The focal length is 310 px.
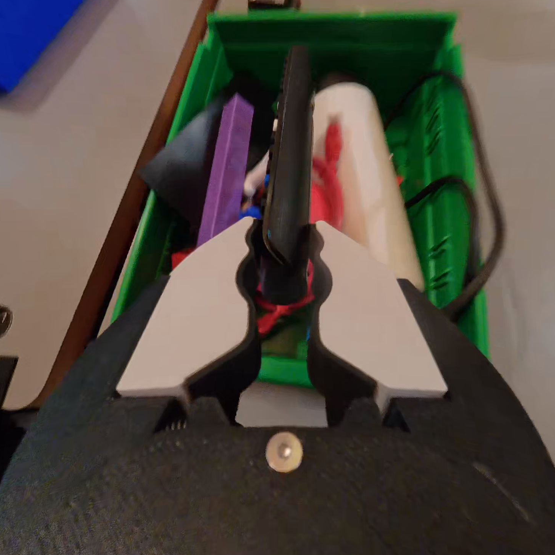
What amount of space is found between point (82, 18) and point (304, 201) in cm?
53.8

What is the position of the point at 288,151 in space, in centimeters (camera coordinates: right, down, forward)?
(0.5, -5.9, 13.5)

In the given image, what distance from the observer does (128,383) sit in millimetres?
69

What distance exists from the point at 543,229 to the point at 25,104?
607mm

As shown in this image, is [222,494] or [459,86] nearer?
[222,494]

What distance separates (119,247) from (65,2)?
1.269 feet

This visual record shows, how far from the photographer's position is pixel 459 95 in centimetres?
20.0

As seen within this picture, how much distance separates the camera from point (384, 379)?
0.067 meters

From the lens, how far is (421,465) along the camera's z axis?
5.1cm

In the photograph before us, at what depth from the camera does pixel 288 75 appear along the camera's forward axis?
163 mm

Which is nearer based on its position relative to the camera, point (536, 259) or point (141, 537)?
point (141, 537)

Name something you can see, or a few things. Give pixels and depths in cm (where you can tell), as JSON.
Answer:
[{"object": "green bin", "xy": [331, 31], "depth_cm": 24.5}, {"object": "black cord", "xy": [489, 195]}, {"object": "red cable coil", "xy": [328, 187]}, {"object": "black remote control", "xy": [290, 155], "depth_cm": 13.5}, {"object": "purple block strip", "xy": [227, 163], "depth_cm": 21.1}, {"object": "white bottle", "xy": [363, 163], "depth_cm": 22.6}]

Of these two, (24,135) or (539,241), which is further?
(24,135)

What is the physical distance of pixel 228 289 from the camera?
3.54 inches

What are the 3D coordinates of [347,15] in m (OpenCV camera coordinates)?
(0.059, -0.220, 0.231)

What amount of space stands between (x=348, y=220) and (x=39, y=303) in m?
0.298

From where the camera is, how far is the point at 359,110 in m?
0.239

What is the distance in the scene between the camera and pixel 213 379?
0.230ft
